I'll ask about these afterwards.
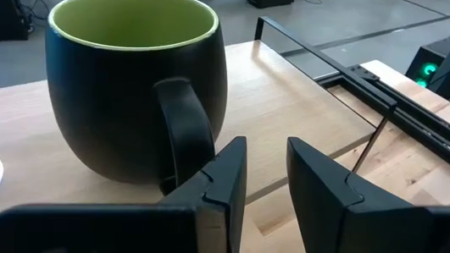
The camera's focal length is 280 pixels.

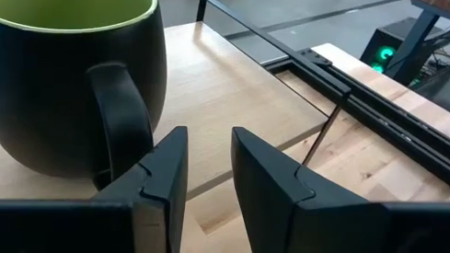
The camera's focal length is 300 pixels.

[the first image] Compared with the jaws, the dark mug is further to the left in the image.
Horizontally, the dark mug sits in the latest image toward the left.
